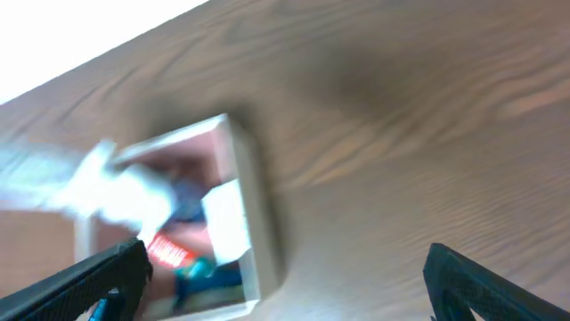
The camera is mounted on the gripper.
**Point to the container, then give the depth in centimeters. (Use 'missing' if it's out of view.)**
<251, 205>, 31.5 cm

